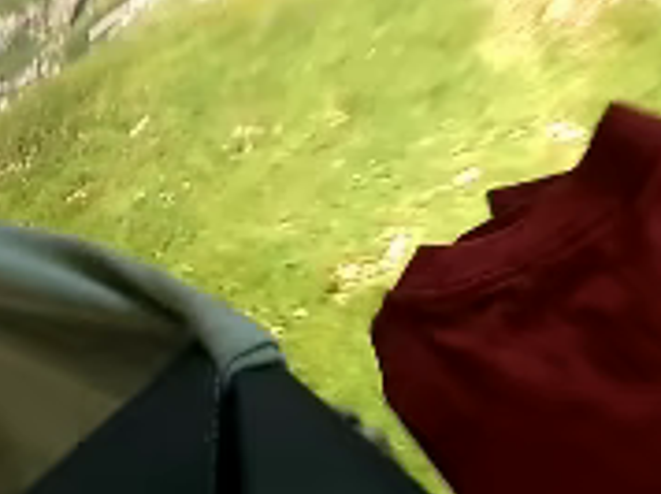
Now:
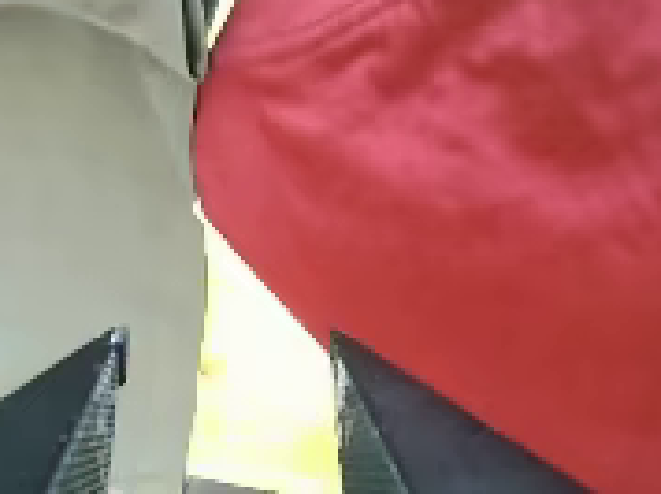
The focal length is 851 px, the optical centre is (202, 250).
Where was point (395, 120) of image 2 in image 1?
[498, 345]
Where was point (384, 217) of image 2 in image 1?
[489, 408]
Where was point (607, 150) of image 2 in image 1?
[637, 374]
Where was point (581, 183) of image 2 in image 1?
[620, 395]
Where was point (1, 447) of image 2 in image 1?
on the gripper
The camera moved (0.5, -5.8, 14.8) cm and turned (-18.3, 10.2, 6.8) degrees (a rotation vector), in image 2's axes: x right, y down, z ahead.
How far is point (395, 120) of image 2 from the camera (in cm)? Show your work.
In image 1: (498, 345)
Lens distortion: small
With the camera's turn undone = (498, 345) rotated by (18.3, -10.2, -6.8) degrees = (333, 46)
Parallax in y = 46 - 120 = -74 px
Pixels from centre = 46 - 250 = -204 px
Depth = (focal length × move down - pixels from centre × move ahead) / parallax = (851 × (-5.8) - (-204) × 14.8) / (-74) = (-4935.8 - (-3019.2)) / (-74) = -1916.6 / (-74) = 25.9 cm
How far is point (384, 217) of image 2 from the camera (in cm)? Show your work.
In image 1: (489, 408)
Lens distortion: small
With the camera's turn undone = (489, 408) rotated by (18.3, -10.2, -6.8) degrees = (327, 108)
Parallax in y = 108 - 217 = -109 px
Pixels from centre = 108 - 250 = -142 px
Depth = (focal length × move down - pixels from centre × move ahead) / parallax = (851 × (-5.8) - (-142) × 14.8) / (-109) = (-4935.8 - (-2101.6)) / (-109) = -2834.2 / (-109) = 26.0 cm
